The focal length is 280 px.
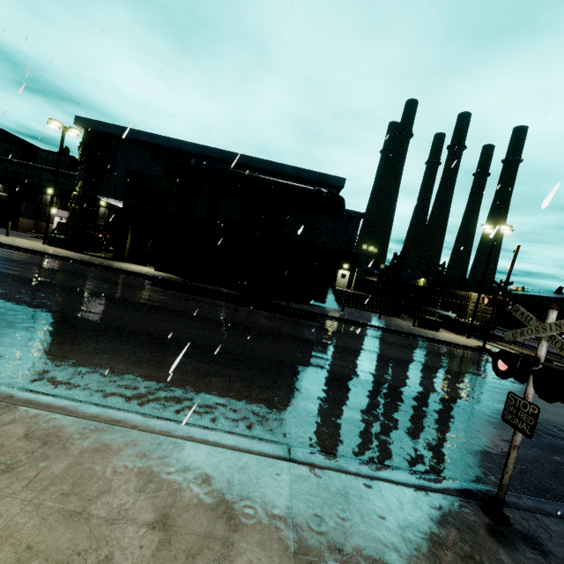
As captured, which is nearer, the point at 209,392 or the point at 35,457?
the point at 35,457

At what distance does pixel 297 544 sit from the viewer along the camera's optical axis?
109 inches

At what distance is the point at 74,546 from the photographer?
7.63ft

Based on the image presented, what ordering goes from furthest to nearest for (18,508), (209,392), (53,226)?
(53,226) > (209,392) > (18,508)

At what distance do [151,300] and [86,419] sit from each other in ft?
33.0

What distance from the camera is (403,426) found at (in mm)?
6312

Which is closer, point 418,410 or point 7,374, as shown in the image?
point 7,374

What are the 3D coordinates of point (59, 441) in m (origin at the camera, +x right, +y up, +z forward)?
(-2.66, -1.91, 3.37)

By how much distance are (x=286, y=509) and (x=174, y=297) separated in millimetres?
13433

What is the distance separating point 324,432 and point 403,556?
2.50m

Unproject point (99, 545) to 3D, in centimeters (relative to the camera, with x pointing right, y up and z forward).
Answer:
(-154, -222, 238)

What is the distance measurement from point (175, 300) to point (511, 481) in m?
13.5

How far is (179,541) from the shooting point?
2551 millimetres

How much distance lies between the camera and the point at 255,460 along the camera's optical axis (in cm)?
380

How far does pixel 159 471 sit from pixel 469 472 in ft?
17.3

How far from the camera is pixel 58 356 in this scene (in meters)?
5.96

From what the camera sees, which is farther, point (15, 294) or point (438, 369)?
point (438, 369)

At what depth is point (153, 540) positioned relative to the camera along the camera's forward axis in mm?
2510

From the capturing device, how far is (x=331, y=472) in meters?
3.89

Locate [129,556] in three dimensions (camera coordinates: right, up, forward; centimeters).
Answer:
(-127, -228, 234)

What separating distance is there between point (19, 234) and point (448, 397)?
3894cm

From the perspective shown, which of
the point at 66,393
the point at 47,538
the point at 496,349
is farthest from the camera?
the point at 496,349

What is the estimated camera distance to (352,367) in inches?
387
